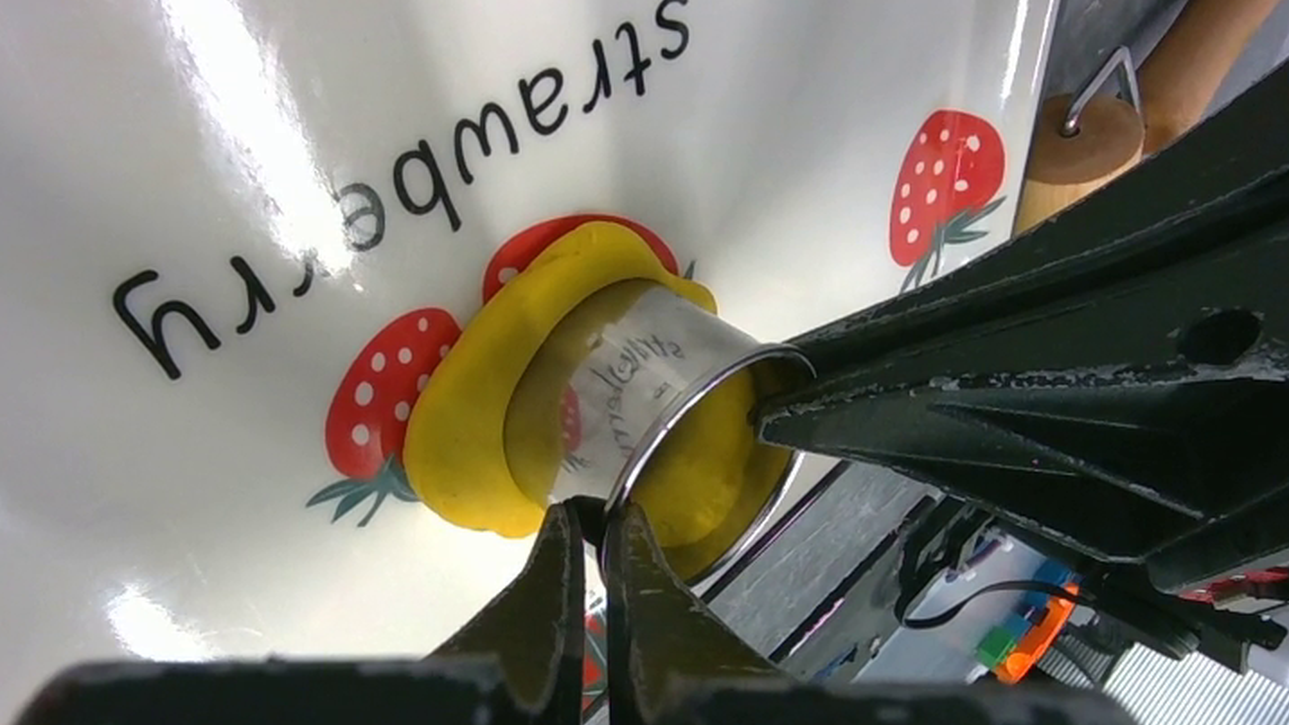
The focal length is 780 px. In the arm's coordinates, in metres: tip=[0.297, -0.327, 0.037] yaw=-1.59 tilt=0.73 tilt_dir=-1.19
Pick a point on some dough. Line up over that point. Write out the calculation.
Dough: at (453, 420)
Going straight down, the gripper lands at: (549, 476)
Offset right in the picture ≈ -0.015 m
Offset up in the picture ≈ 0.017 m
Picture right, in the arm's axes = (cos(yaw), sin(yaw)) = (cos(-1.59), sin(-1.59)) = (-0.019, -1.000)
Picture up, in the arm's axes = (-sin(yaw), cos(yaw)) = (1.000, -0.019)
Move = offset right * picture right + offset up * picture up = -0.015 * (-0.019, -1.000) + 0.017 * (1.000, -0.019) = (0.017, 0.015) m
Goal = tip + move = (0.297, -0.327) + (0.017, 0.015) = (0.314, -0.312) m
Distance to move = sqrt(0.017^2 + 0.015^2) = 0.023 m
Already lined up (within 0.02 m)? 0.023 >= 0.02, so no
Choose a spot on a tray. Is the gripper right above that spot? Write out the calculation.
Tray: at (106, 166)
Going straight down, the gripper lands at: (549, 476)
Offset right in the picture ≈ -0.056 m
Offset up in the picture ≈ 0.073 m
Picture right, in the arm's axes = (cos(yaw), sin(yaw)) = (cos(-1.59), sin(-1.59)) = (-0.019, -1.000)
Picture up, in the arm's axes = (-sin(yaw), cos(yaw)) = (1.000, -0.019)
Move = offset right * picture right + offset up * picture up = -0.056 * (-0.019, -1.000) + 0.073 * (1.000, -0.019) = (0.074, 0.055) m
Goal = tip + move = (0.297, -0.327) + (0.074, 0.055) = (0.371, -0.272) m
Distance to move = sqrt(0.074^2 + 0.055^2) = 0.092 m
Lined up (within 0.02 m)? 0.092 >= 0.02, so no
